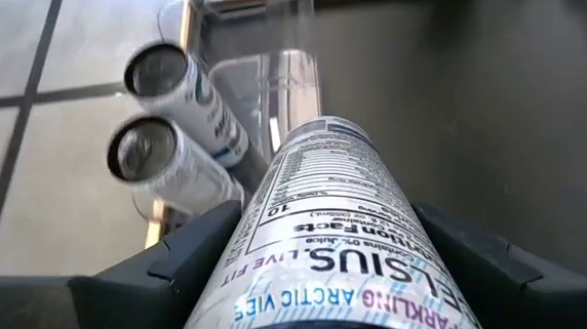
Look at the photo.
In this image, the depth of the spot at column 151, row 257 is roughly 7 cm.
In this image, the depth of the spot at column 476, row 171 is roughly 35 cm.
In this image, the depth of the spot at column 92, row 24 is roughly 176 cm.
